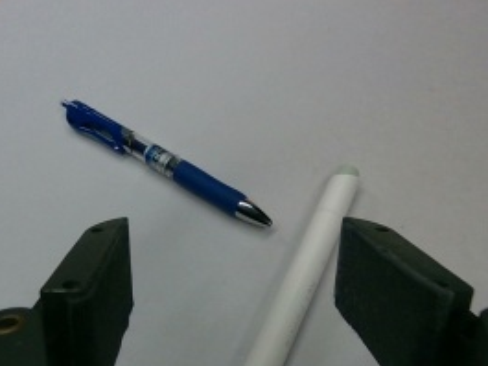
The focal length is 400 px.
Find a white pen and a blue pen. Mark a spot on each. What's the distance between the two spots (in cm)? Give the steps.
White pen: pixel (291, 302), depth ≈ 15.7 cm
Blue pen: pixel (168, 164), depth ≈ 20.0 cm
Difference across the image ≈ 8.0 cm
Depth difference = 20.0 − 15.7 = 4.3 cm
Total distance = √(difference across the image² + depth difference²) = √(8.0² + 4.3²) = 9.1 cm
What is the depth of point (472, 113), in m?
0.21
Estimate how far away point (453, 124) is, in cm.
20.4
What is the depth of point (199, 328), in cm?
16.4
